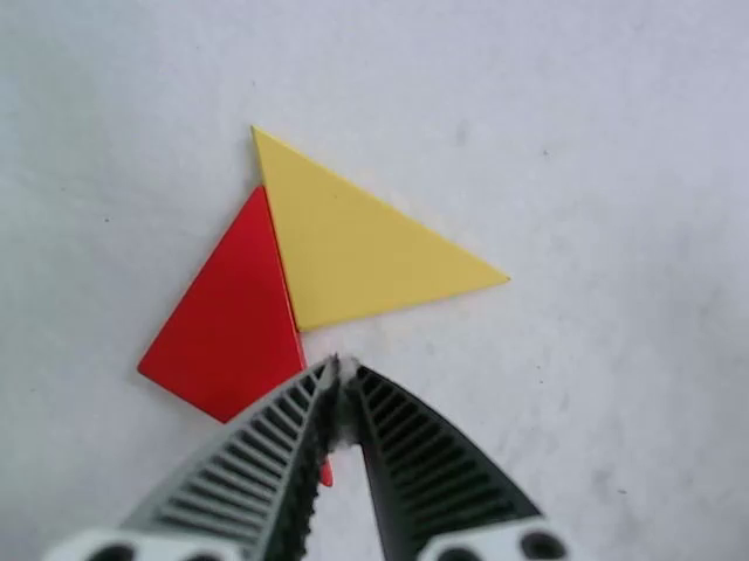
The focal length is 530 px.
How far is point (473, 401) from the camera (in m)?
0.158
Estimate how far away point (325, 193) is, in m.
0.158
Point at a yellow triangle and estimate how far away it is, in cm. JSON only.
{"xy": [350, 241], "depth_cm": 15.6}
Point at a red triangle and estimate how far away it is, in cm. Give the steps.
Pixel: (229, 333)
Endpoints: (197, 277), (300, 345)
Apparent size = √((300 − 197)² + (345 − 277)²) = 123 px
True size ≈ 3.7 cm
Distance from the camera = focal length × true size ÷ apparent size = 530 × 3.7 ÷ 123 = 15.9 cm
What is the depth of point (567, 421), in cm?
15.8
